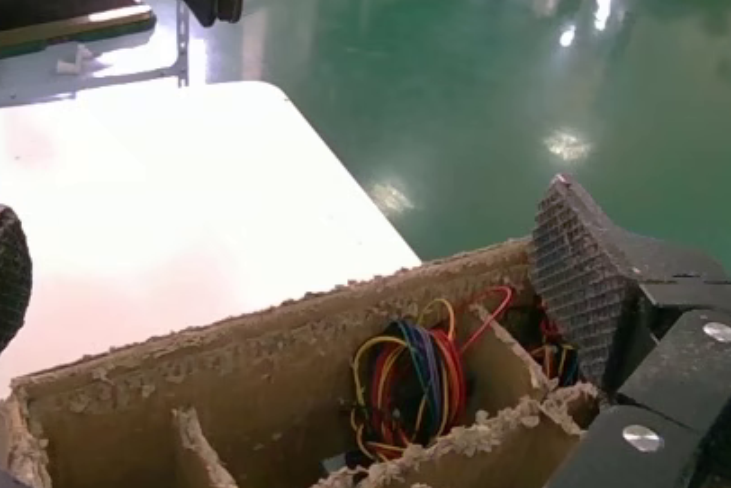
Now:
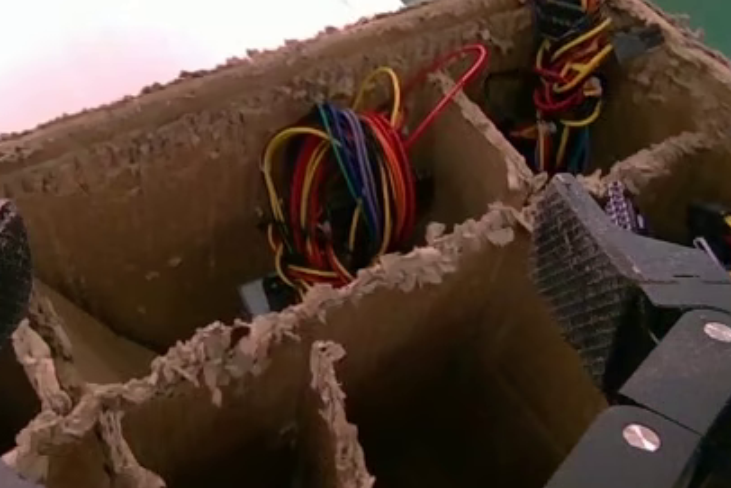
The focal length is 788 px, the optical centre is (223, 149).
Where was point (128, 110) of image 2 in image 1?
[273, 316]
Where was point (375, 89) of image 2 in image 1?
[431, 313]
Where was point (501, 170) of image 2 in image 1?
[525, 374]
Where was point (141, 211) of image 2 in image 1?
[267, 392]
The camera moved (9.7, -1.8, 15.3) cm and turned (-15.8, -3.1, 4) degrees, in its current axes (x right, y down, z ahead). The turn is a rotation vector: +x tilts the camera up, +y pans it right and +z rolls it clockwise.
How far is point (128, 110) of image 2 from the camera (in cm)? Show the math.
In image 1: (273, 316)
Lens distortion: small
Without the rotation = (273, 316) rotated by (15.8, 3.1, -4) degrees = (319, 91)
Parallax in x = 319 - 128 = 191 px
Pixels from centre = 319 - 223 = 96 px
Depth = (focal length × move right - pixels from centre × move ahead) / parallax = (788 × 9.7 - 96 × 15.3) / 191 = (7643.6 - 1468.8) / 191 = 6174.8 / 191 = 32.3 cm
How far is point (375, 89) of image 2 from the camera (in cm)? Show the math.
In image 1: (431, 313)
Lens distortion: small
Without the rotation = (431, 313) rotated by (15.8, 3.1, -4) degrees = (477, 78)
Parallax in x = 477 - 375 = 102 px
Pixels from centre = 477 - 223 = 254 px
Depth = (focal length × move right - pixels from centre × move ahead) / parallax = (788 × 9.7 - 254 × 15.3) / 102 = (7643.6 - 3886.2) / 102 = 3757.4 / 102 = 36.8 cm
